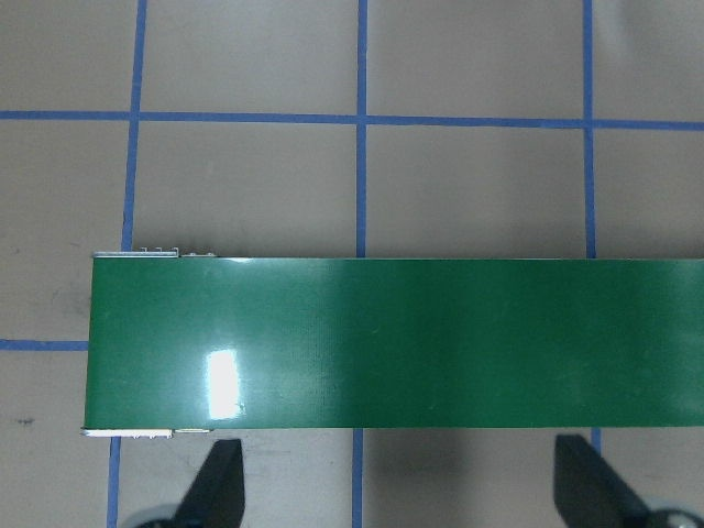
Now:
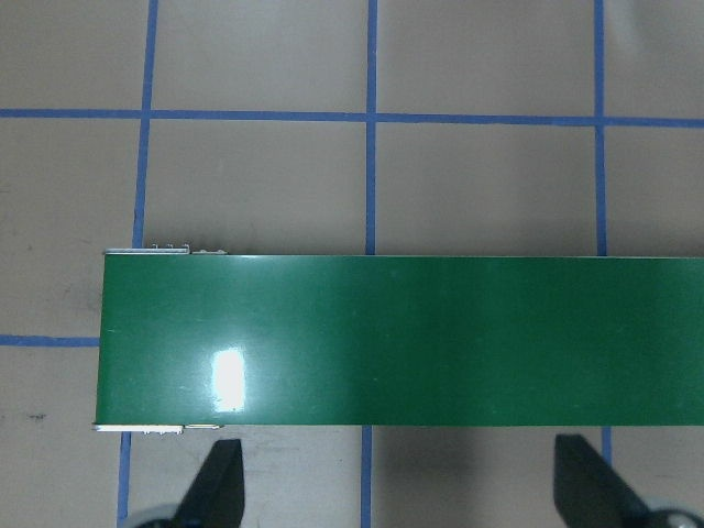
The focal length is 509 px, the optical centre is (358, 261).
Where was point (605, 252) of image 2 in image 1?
[594, 254]
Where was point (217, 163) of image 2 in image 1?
[207, 165]
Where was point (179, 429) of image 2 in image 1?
[169, 433]
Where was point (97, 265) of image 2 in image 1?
[85, 268]
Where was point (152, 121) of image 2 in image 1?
[141, 123]
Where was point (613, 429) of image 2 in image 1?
[602, 430]
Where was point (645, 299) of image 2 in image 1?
[633, 301]
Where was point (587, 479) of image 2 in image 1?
on the gripper
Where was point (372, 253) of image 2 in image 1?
[363, 256]
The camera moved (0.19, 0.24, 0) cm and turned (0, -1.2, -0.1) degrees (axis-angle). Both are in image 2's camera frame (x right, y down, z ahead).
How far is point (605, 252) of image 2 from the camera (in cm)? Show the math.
Same point in image 1: (594, 254)
Lens distortion: small
Without the rotation = (594, 254) rotated by (0, 1.2, 0.1) degrees = (607, 254)
Disparity in x = 607 - 605 = 2 px, too small to triangulate
Depth ≈ 53.1 cm
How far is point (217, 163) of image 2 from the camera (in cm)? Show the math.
Same point in image 1: (207, 165)
Lens distortion: small
Without the rotation = (207, 165) rotated by (0, 1.2, 0.1) degrees = (219, 165)
Disparity in x = 219 - 217 = 2 px, too small to triangulate
Depth ≈ 53.9 cm
